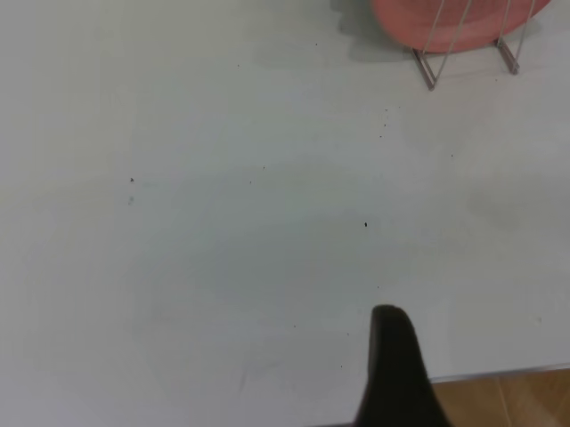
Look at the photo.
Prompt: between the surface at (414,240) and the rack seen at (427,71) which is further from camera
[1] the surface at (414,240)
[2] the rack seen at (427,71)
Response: 2

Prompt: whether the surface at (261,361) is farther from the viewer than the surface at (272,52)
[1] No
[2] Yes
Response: 1

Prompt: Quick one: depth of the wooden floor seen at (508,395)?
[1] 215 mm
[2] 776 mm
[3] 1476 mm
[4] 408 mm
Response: 4

